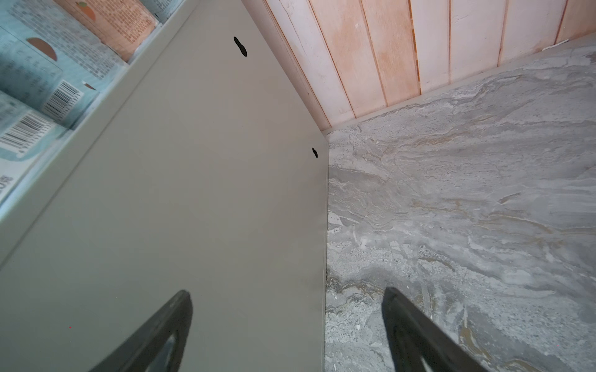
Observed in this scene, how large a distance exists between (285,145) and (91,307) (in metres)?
0.261

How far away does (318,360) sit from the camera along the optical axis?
28.4 cm

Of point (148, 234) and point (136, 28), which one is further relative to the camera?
point (136, 28)

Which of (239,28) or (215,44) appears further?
(239,28)

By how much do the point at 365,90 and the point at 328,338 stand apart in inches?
17.76

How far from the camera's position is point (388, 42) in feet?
1.259

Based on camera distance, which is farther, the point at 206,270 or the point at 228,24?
the point at 228,24

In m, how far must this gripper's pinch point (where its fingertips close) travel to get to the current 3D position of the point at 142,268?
0.096

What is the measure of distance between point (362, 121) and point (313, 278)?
348mm

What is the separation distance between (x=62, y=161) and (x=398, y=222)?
378 millimetres

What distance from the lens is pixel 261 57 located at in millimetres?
308

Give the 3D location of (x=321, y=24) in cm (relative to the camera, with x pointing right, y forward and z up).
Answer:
(7.0, 38.0, 27.2)

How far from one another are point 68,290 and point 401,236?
360 millimetres

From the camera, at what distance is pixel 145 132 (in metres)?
0.150

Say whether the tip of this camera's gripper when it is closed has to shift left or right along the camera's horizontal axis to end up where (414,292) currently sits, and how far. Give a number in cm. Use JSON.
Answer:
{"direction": "right", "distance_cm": 17.6}

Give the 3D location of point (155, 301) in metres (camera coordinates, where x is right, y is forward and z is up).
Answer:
(-0.083, 0.134, -0.072)

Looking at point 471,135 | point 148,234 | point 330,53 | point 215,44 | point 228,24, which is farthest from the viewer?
point 330,53

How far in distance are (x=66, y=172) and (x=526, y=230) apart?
1.415 feet

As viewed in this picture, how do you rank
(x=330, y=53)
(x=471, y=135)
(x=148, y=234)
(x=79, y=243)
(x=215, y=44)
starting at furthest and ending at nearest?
(x=330, y=53) > (x=471, y=135) > (x=215, y=44) > (x=148, y=234) > (x=79, y=243)

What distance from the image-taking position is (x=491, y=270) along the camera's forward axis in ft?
0.810

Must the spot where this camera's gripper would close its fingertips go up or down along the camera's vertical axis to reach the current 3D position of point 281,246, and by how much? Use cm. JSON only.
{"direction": "down", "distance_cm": 2.5}

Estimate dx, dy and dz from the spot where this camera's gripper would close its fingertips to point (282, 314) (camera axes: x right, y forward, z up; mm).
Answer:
(0, 144, -91)

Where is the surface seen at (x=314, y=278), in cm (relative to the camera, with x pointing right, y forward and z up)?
(4.8, 31.8, -13.7)

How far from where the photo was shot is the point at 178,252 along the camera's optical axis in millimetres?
153

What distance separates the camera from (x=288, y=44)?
0.415m

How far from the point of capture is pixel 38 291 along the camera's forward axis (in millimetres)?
96

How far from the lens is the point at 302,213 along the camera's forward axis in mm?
325
